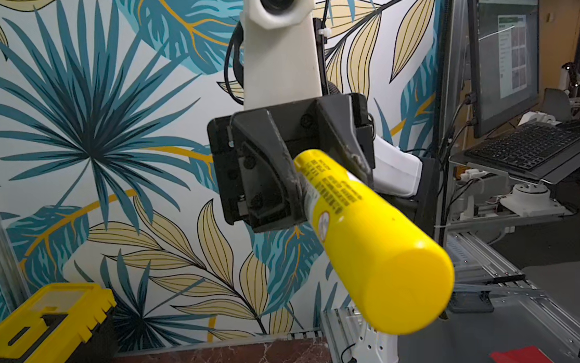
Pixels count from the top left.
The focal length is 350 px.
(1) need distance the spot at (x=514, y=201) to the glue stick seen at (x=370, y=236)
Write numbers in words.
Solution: One hundred forty-eight centimetres
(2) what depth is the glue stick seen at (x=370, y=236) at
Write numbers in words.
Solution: Nine centimetres
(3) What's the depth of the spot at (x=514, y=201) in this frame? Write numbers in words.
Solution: One hundred thirty-three centimetres
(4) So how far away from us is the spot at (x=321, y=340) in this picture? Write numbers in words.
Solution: Eighty-four centimetres
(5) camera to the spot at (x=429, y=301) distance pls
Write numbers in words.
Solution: Eight centimetres
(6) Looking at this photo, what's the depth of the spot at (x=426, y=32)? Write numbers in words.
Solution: Seventy-five centimetres
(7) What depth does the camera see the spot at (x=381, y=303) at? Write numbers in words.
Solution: Eight centimetres
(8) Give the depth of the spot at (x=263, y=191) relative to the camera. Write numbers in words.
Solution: Twenty centimetres
